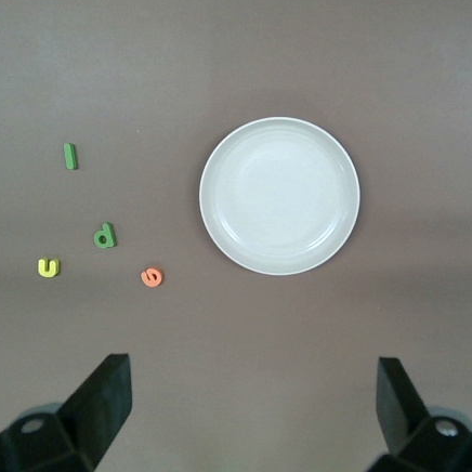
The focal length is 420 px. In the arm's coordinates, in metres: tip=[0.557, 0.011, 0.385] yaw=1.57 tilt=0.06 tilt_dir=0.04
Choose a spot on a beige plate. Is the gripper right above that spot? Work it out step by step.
Beige plate: at (279, 197)
Going straight down, the gripper lands at: (273, 208)
Gap right in the image ≈ 0.009 m
Gap up in the image ≈ 0.013 m
Image right, in the arm's axes = (cos(yaw), sin(yaw)) = (cos(1.57), sin(1.57)) = (0.001, 1.000)
Image up, in the arm's axes = (-sin(yaw), cos(yaw)) = (-1.000, 0.001)
Move = gap right × image right + gap up × image up = 0.009 × (0.001, 1.000) + 0.013 × (-1.000, 0.001) = (-0.013, 0.009) m
Goal = tip + move = (0.557, 0.011) + (-0.013, 0.009) = (0.544, 0.020) m
Length of the move = √((-0.013)² + 0.009²) = 0.016 m
Lined up (within 0.02 m)? 0.016 < 0.02, so yes
